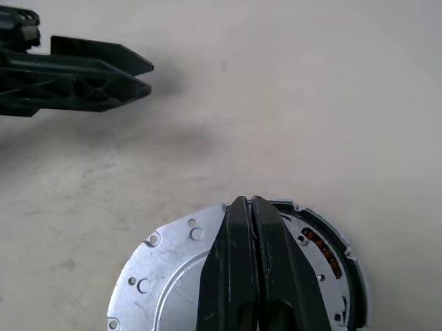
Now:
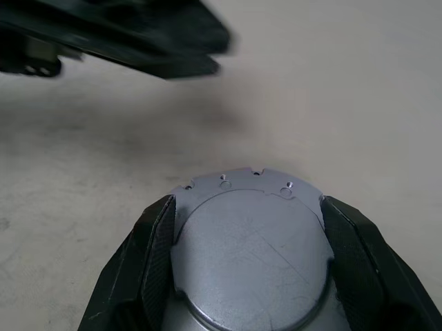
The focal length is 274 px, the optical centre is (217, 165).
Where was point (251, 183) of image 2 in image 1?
moved
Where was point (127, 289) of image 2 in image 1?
on the gripper
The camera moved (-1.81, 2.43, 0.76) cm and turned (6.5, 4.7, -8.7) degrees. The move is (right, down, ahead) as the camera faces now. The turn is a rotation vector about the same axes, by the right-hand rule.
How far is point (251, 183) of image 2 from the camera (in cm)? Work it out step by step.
Match in image 1: it moved, so can't triangulate
Depth by eye ≈ 11.2 cm
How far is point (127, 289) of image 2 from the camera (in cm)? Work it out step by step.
Match in image 1: it moves with the camera, so can't triangulate
Depth by eye ≈ 6.3 cm
